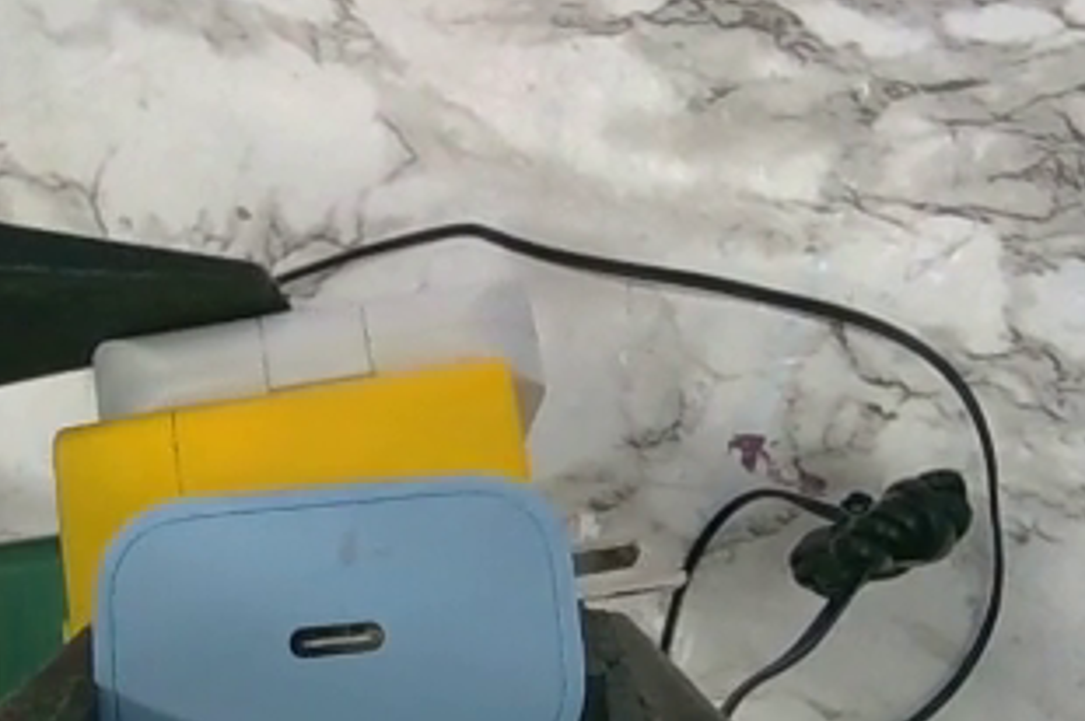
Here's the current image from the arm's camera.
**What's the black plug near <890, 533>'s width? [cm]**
approx. 1.9 centimeters

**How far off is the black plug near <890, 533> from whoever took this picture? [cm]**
approx. 30.0 centimeters

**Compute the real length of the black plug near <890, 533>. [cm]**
approx. 4.3 centimeters

